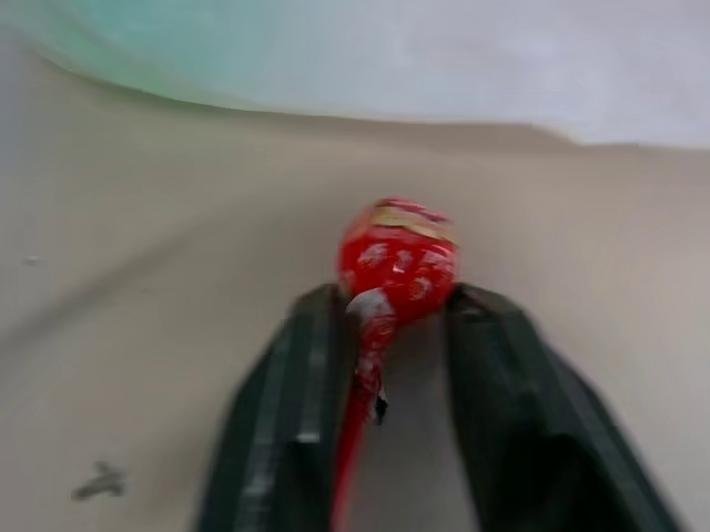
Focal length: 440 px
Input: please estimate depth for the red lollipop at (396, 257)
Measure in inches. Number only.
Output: 3
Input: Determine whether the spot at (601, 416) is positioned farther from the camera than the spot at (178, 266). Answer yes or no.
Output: no
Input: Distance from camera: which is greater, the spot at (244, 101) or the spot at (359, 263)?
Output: spot at (244, 101)
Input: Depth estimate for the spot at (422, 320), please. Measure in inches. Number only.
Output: 4
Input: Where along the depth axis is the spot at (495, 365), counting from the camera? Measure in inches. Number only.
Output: 3
